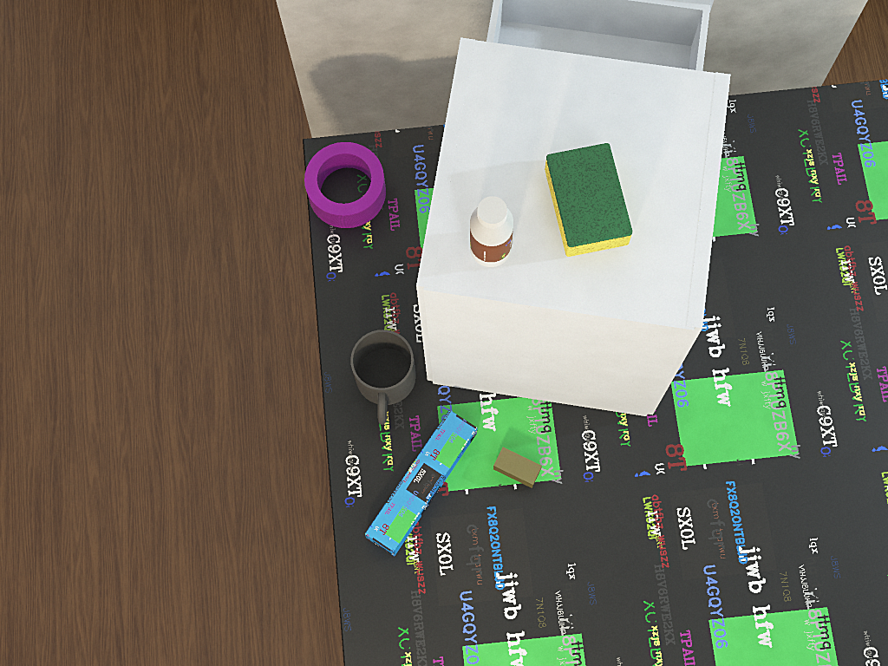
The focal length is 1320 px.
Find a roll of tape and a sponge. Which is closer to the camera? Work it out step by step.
Roll of tape: pixel (343, 159), depth: about 186.5 cm
Sponge: pixel (588, 199), depth: about 140.5 cm
Compare the depths: 140.5 < 186.5
Closer to the camera: sponge
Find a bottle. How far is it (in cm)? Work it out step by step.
Pixel: (491, 232)
Endpoints: (470, 231), (512, 231)
Size in pixels = 512 - 470 = 42 px
Actual size: about 4.4 cm
Depth = focal length * actual size / size in pixels = 1320 * 4.4 / 42 = 138.3 cm
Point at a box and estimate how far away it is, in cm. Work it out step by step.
Pixel: (421, 483)
Endpoints: (378, 546), (463, 420)
Size in pixels = sqrt((463 - 378)^2 + (546 - 420)^2) = 152 px
Actual size: about 19.8 cm
Depth = focal length * actual size / size in pixels = 1320 * 19.8 / 152 = 171.9 cm
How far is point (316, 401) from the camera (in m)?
2.640
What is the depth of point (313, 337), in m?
2.679
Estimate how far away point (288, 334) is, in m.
2.683
